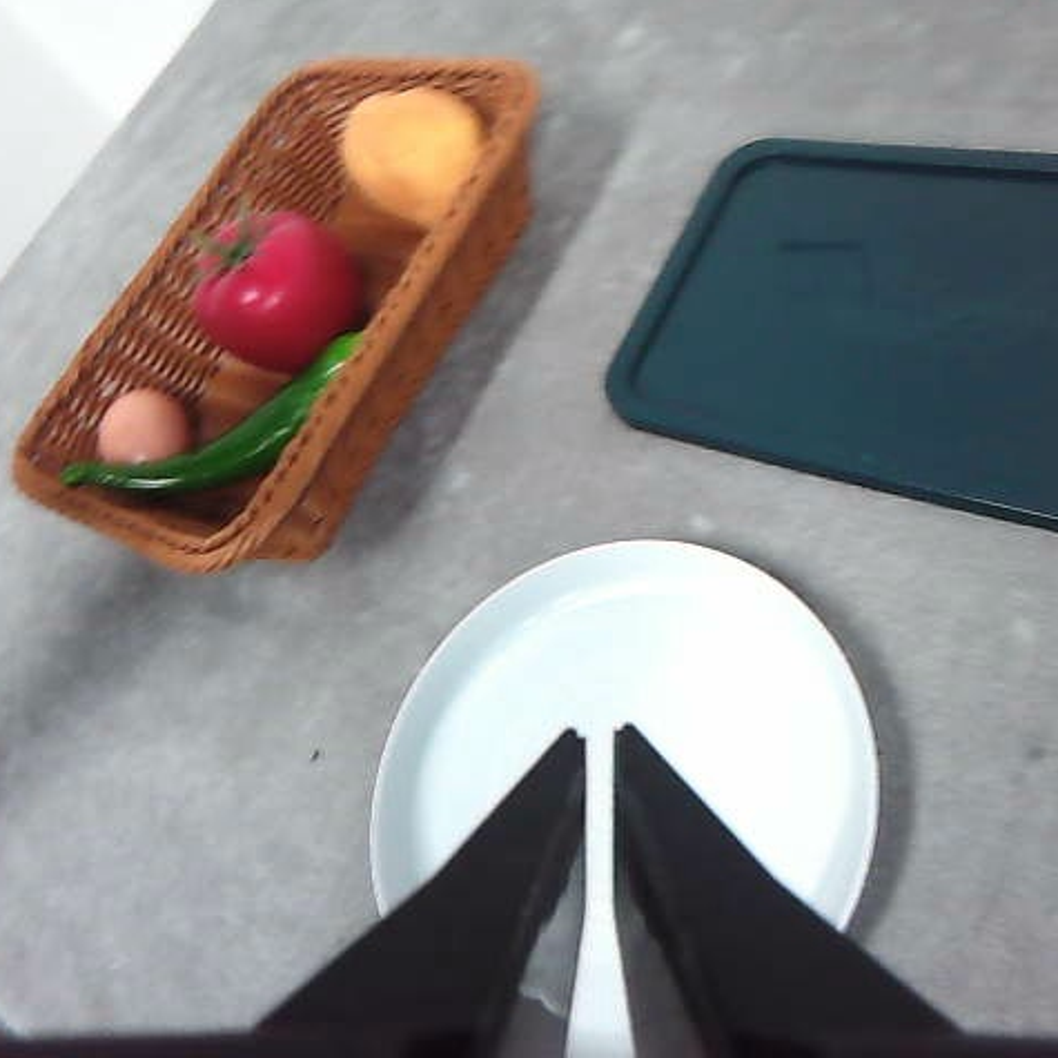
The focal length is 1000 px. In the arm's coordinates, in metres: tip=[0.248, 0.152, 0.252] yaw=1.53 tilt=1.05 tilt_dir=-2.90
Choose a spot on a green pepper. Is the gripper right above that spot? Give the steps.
Green pepper: pixel (232, 444)
Going straight down, the gripper lands at: (929, 1033)
Error right in the image ~ -0.257 m
Error up in the image ~ 0.249 m
Image right, in the arm's axes = (cos(yaw), sin(yaw)) = (cos(1.53), sin(1.53)) = (0.041, 0.999)
Image up, in the arm's axes = (-sin(yaw), cos(yaw)) = (-0.999, 0.041)
Move = error right * image right + error up * image up = -0.257 * (0.041, 0.999) + 0.249 * (-0.999, 0.041) = (-0.259, -0.247) m
Goal = tip + move = (0.248, 0.152) + (-0.259, -0.247) = (-0.011, -0.095) m
Distance to move = sqrt((-0.259)**2 + (-0.247)**2) = 0.358 m
Lined up (within 0.02 m)? 0.358 >= 0.02, so no
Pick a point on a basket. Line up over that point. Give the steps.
Basket: pixel (444, 223)
Going straight down, the gripper lands at: (929, 1033)
Error right in the image ~ -0.138 m
Error up in the image ~ 0.321 m
Image right, in the arm's axes = (cos(yaw), sin(yaw)) = (cos(1.53), sin(1.53)) = (0.041, 0.999)
Image up, in the arm's axes = (-sin(yaw), cos(yaw)) = (-0.999, 0.041)
Move = error right * image right + error up * image up = -0.138 * (0.041, 0.999) + 0.321 * (-0.999, 0.041) = (-0.326, -0.125) m
Goal = tip + move = (0.248, 0.152) + (-0.326, -0.125) = (-0.078, 0.027) m
Distance to move = sqrt((-0.326)**2 + (-0.125)**2) = 0.349 m
Already lined up (within 0.02 m)? 0.349 >= 0.02, so no
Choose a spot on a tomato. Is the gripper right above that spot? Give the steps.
Tomato: pixel (279, 290)
Going straight down, the gripper lands at: (929, 1033)
Error right in the image ~ -0.228 m
Error up in the image ~ 0.316 m
Image right, in the arm's axes = (cos(yaw), sin(yaw)) = (cos(1.53), sin(1.53)) = (0.041, 0.999)
Image up, in the arm's axes = (-sin(yaw), cos(yaw)) = (-0.999, 0.041)
Move = error right * image right + error up * image up = -0.228 * (0.041, 0.999) + 0.316 * (-0.999, 0.041) = (-0.325, -0.215) m
Goal = tip + move = (0.248, 0.152) + (-0.325, -0.215) = (-0.077, -0.063) m
Distance to move = sqrt((-0.325)**2 + (-0.215)**2) = 0.390 m
Lined up (within 0.02 m)? 0.390 >= 0.02, so no
